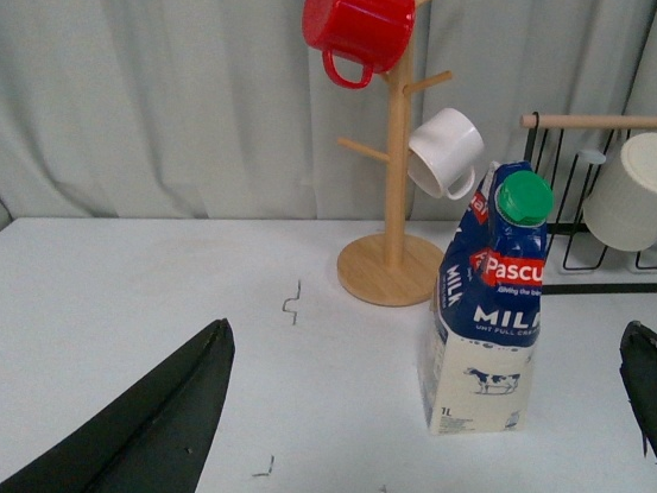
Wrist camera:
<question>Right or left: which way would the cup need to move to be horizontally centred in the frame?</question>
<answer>left</answer>
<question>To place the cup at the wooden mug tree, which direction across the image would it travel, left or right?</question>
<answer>left</answer>
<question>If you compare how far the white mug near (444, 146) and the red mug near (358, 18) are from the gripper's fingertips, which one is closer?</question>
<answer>the red mug</answer>
